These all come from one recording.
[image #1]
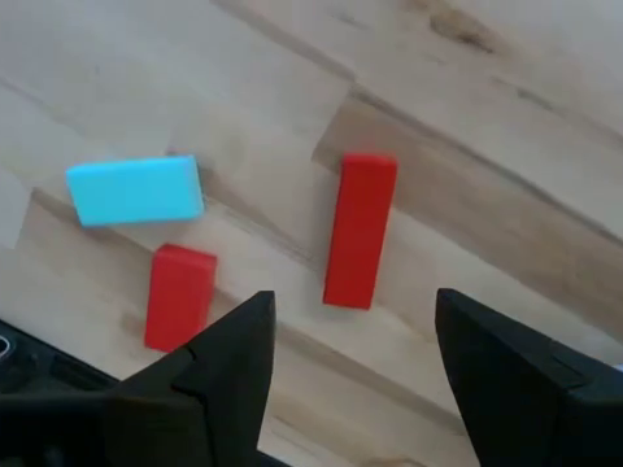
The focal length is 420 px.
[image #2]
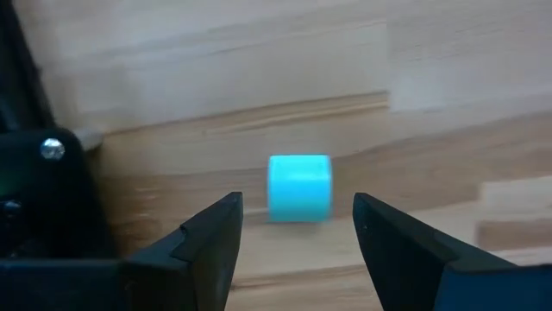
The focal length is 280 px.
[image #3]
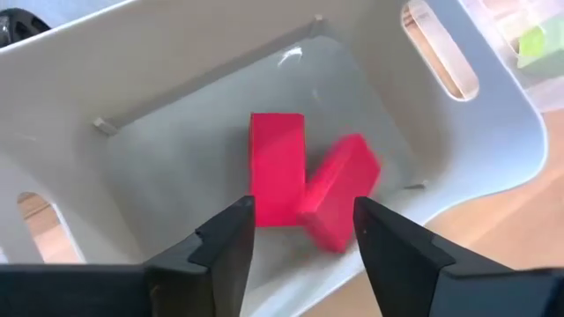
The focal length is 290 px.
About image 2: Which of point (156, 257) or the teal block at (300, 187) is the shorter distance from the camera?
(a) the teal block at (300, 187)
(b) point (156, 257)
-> b
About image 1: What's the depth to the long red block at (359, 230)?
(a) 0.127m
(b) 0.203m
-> b
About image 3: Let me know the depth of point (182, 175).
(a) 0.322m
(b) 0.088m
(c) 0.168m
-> c
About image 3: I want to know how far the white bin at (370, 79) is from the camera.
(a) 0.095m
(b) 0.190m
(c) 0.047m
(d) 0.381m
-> b
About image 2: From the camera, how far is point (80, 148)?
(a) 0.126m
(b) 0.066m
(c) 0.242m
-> a
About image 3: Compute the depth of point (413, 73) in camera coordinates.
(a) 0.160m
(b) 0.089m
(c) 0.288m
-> a
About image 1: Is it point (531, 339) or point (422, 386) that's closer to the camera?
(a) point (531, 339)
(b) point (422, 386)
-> a
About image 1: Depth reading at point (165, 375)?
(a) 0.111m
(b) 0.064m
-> b
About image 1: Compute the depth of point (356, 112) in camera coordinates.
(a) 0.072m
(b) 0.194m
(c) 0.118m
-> b
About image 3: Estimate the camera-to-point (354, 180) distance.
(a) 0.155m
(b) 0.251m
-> a
